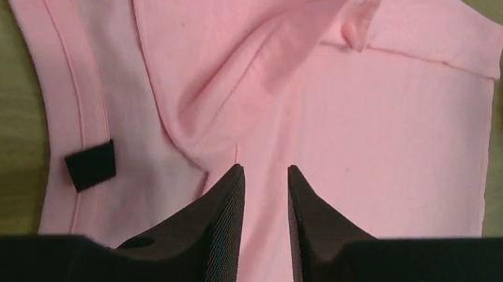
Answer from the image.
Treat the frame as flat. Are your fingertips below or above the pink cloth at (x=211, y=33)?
In the frame, the fingertips are below the pink cloth at (x=211, y=33).
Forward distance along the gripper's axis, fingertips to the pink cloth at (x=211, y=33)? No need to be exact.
Close to 3 inches.
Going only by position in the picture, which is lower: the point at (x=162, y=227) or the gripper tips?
In the picture, the point at (x=162, y=227) appears lower than the gripper tips.
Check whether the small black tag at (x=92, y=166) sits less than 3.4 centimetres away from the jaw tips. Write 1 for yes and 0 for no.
0
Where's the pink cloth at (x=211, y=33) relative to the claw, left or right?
My answer: left.
